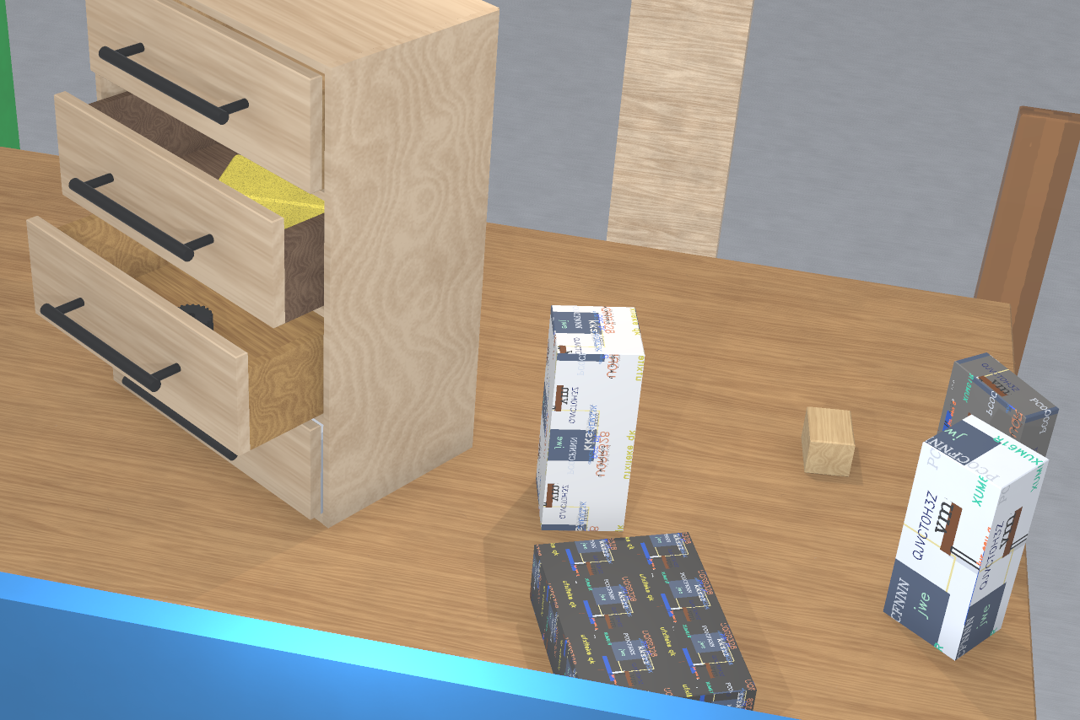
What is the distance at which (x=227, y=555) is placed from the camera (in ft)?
5.04

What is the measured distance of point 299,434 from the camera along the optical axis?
1530 mm

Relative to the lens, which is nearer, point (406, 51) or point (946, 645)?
point (406, 51)

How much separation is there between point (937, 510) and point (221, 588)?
59.6 centimetres

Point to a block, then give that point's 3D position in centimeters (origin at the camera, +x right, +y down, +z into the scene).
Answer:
(828, 441), at (27.0, 7.6, 167.3)

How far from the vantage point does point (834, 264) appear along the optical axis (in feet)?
12.78

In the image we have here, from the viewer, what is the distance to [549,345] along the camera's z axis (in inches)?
61.24

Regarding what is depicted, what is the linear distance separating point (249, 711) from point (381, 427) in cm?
61.5

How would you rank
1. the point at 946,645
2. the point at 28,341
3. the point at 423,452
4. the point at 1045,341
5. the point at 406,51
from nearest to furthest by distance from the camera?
the point at 406,51 < the point at 946,645 < the point at 423,452 < the point at 28,341 < the point at 1045,341

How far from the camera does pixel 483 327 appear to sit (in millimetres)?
1866

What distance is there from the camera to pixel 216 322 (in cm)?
162.3

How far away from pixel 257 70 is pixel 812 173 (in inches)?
118.35

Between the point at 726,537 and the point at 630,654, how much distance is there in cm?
25.2

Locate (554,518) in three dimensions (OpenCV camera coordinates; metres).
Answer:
(0.013, 0.141, 1.588)

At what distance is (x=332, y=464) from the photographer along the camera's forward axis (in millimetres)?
1541

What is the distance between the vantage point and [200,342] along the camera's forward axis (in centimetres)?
143.7

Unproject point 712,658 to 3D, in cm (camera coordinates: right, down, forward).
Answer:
(13.4, 23.2, 138.6)

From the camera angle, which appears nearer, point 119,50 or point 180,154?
point 119,50
